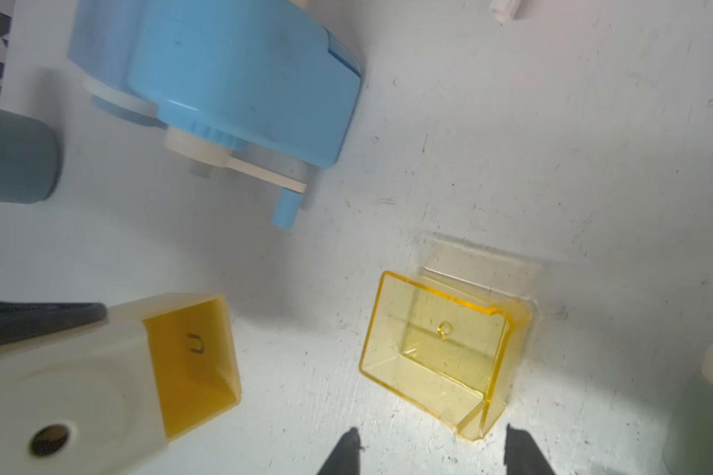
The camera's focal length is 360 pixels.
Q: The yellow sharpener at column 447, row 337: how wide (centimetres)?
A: The yellow sharpener at column 447, row 337 is roughly 7.2 centimeters across.
